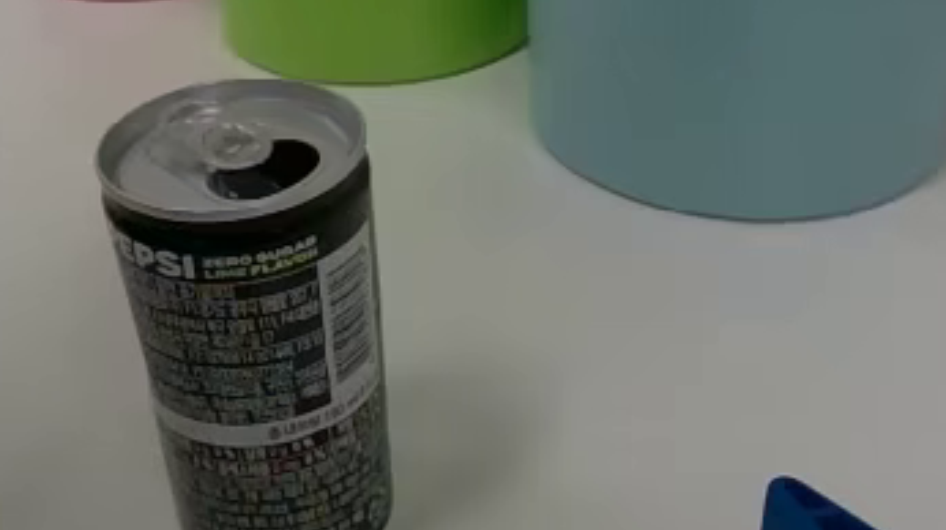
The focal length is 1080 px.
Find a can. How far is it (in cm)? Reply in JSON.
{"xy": [247, 269], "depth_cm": 19.5}
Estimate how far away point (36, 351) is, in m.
0.323
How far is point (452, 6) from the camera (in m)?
0.441
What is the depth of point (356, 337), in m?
0.217
